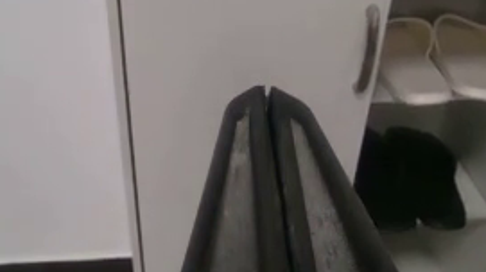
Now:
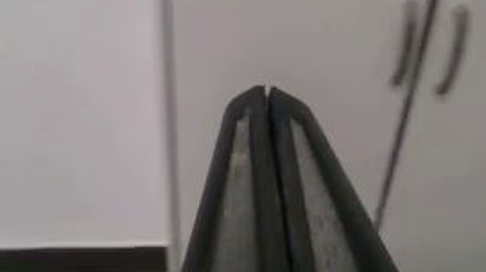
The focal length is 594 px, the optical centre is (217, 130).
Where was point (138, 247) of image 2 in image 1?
[103, 260]
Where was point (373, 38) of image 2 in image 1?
[336, 45]
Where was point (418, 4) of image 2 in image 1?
[380, 9]
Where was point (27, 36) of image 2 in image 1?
out of view
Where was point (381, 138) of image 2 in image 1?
[347, 146]
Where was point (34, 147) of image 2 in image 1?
out of view
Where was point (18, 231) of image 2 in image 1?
out of view
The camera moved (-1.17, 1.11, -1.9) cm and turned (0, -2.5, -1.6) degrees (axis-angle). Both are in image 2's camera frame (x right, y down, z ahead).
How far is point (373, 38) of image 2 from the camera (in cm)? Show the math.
In image 1: (336, 45)
Lens distortion: small
With the camera's turn undone = (336, 45) rotated by (0, 2.5, 1.6) degrees = (366, 48)
Disparity in y = 48 − 38 = 10 px
Pixels from centre = 48 − 130 = -82 px
Depth = (focal length × move down − pixels from centre × move ahead) ÷ disparity = (594 × 1.11 − (-82) × (-1.9)) ÷ 10 = (659.34 − 155.8) ÷ 10 = 503.54 ÷ 10 = 50.4 cm
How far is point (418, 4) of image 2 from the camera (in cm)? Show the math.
In image 1: (380, 9)
Lens distortion: small
With the camera's turn undone = (380, 9) rotated by (0, 2.5, 1.6) degrees = (412, 12)
Disparity in y = 12 − 4 = 8 px, too small to triangulate
Depth by eye ≈ 49.5 cm
